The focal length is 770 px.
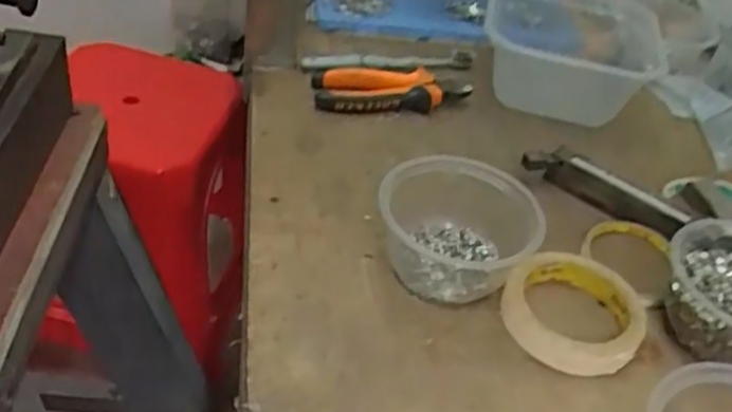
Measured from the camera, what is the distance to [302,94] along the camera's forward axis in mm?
703

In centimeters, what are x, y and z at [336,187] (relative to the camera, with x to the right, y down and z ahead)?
(-2.3, -1.5, 61.4)

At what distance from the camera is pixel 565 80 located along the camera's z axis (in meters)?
0.72

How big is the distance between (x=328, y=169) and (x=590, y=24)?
400 mm

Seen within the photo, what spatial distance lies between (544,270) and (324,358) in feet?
0.60

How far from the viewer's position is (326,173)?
0.62m

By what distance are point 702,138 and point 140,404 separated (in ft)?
2.47

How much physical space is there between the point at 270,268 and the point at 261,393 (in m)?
0.10

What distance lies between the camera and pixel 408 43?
2.575 ft

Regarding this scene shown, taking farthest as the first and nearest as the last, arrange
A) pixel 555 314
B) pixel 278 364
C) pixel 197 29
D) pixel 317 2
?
1. pixel 197 29
2. pixel 317 2
3. pixel 555 314
4. pixel 278 364

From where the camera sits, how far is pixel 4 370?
21.12 inches

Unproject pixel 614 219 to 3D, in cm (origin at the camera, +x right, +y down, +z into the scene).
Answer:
(20.9, 1.1, 64.9)

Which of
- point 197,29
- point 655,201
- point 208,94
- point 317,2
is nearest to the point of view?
point 655,201

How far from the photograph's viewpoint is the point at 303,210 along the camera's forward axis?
0.59 m

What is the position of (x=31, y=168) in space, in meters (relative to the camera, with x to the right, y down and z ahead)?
(-0.268, -0.030, 0.616)

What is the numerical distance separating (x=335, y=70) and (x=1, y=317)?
0.35 m

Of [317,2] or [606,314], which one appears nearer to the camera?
[606,314]

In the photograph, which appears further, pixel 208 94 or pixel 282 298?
pixel 208 94

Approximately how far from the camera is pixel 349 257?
56.0 cm

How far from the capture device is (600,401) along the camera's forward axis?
19.54 inches

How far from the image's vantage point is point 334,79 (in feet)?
2.31

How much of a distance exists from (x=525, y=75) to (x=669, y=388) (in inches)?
14.50

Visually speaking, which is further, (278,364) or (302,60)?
(302,60)
